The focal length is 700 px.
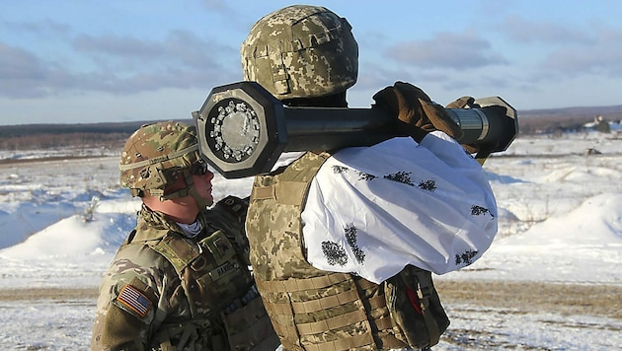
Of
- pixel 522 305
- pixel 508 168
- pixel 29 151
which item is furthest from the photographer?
pixel 29 151

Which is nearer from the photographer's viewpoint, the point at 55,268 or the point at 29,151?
the point at 55,268

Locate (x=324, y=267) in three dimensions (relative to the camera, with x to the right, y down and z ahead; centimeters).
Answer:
(4, 26, 198)

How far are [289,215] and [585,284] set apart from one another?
7.20 meters

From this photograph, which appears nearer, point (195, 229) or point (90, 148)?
point (195, 229)

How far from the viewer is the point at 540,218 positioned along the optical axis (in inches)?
535

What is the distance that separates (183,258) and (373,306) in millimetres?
1177

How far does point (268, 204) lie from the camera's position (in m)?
2.24

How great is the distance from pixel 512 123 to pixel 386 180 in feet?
2.48

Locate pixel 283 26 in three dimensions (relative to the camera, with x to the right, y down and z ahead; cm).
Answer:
(-8, -46, 214)

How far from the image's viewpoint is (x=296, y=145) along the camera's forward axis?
1730 mm

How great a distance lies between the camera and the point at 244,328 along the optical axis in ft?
10.3

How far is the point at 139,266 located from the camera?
297 cm

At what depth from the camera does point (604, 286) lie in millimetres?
8227

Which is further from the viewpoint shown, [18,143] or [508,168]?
[18,143]

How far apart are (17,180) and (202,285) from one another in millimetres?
28646

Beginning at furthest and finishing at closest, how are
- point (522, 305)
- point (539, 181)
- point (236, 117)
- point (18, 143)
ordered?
point (18, 143)
point (539, 181)
point (522, 305)
point (236, 117)

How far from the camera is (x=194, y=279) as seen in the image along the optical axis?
9.88ft

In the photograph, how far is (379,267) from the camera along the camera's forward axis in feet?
6.20

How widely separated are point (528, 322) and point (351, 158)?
568 cm

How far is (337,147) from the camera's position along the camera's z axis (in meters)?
1.93

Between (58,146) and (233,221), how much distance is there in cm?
7427

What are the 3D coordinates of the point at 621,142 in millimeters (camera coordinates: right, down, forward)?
(20205, -2152, 45375)
